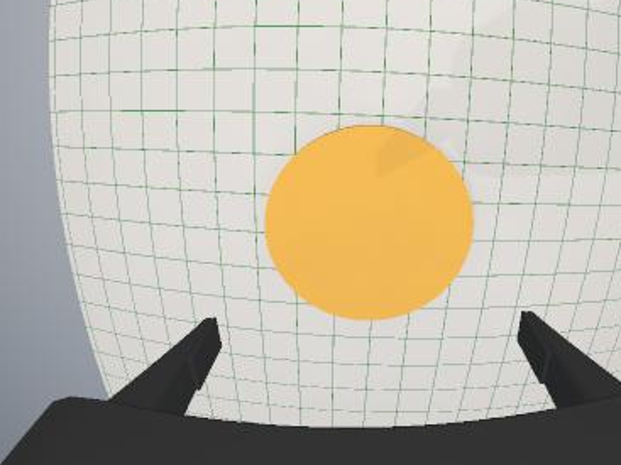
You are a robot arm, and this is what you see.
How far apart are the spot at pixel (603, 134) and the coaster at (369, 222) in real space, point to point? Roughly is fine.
5 inches
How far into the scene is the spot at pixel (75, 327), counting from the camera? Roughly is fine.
60 inches
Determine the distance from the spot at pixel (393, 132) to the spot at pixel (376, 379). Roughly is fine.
6 inches
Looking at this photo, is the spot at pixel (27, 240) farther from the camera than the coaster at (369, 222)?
yes
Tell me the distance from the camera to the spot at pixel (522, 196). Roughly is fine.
7 inches
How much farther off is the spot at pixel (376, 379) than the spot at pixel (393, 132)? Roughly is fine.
2 inches
